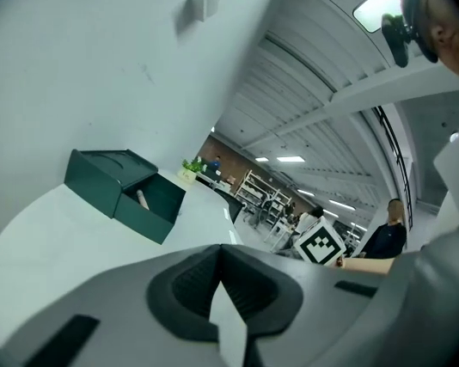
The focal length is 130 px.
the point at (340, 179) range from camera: 2.82 m
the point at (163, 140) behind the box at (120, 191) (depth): 0.43 m
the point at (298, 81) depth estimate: 1.23 m
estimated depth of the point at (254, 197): 4.39 m
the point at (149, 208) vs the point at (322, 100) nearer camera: the point at (149, 208)
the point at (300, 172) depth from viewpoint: 3.99 m
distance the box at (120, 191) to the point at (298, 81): 1.94 m
